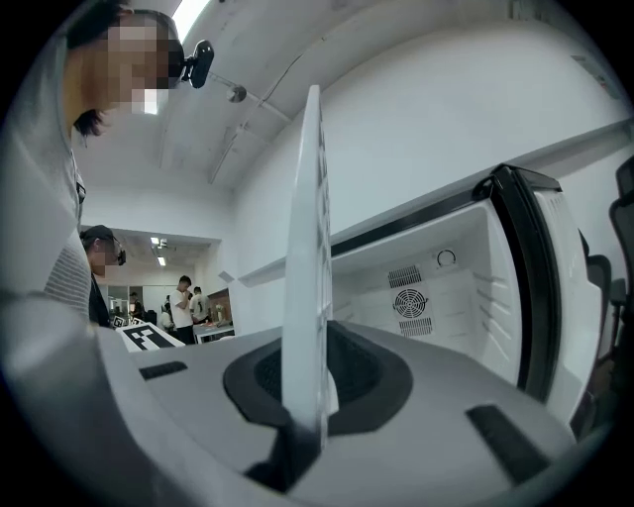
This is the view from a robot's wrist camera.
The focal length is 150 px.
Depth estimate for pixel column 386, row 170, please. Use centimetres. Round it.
About 83 centimetres
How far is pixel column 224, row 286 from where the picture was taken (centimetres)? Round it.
About 271 centimetres
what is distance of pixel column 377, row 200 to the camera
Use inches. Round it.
About 35 inches
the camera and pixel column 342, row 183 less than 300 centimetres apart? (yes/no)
Yes
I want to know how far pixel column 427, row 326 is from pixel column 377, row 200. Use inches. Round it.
About 30 inches
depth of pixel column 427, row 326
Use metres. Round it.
About 0.33 metres
